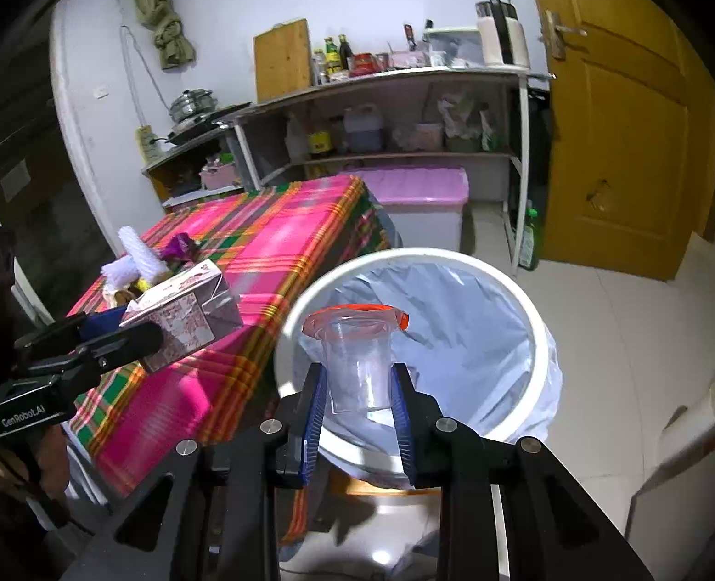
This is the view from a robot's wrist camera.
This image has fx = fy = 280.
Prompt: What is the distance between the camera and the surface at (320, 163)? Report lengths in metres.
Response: 1.286 m, roughly.

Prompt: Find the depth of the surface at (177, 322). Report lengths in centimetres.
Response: 13.4 cm.

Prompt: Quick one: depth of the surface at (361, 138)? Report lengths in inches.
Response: Depth: 43.0 in.

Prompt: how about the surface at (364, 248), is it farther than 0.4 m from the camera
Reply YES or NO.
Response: YES

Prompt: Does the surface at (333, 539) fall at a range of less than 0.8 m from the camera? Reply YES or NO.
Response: YES

